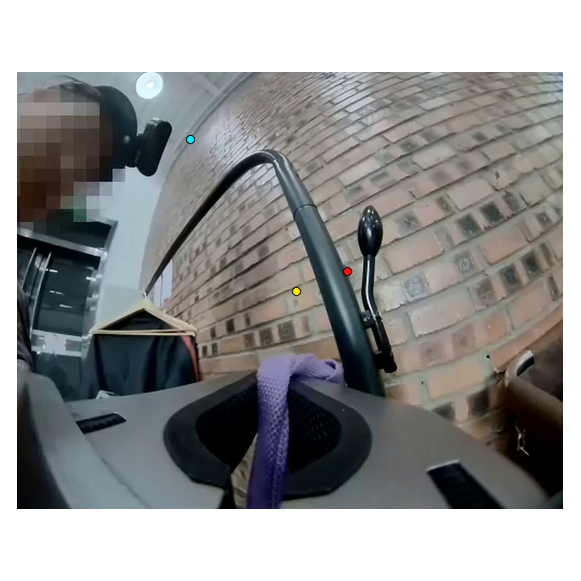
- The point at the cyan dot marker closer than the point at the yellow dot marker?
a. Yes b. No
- b
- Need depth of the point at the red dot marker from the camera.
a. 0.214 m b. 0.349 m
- b
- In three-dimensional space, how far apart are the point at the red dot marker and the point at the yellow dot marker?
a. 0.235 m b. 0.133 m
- b
